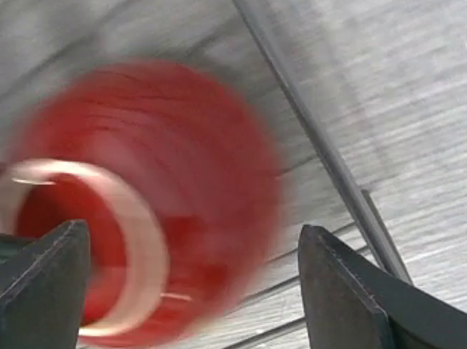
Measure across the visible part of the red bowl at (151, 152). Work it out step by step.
Physical span ≈ 9.6 cm
Edge pixels: (69, 89), (227, 308)
Span in pixels = √((227 - 69)² + (308 - 89)²) = 270 px
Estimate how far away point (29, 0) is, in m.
0.26
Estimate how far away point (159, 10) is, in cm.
24.2
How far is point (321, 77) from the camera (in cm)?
22.8
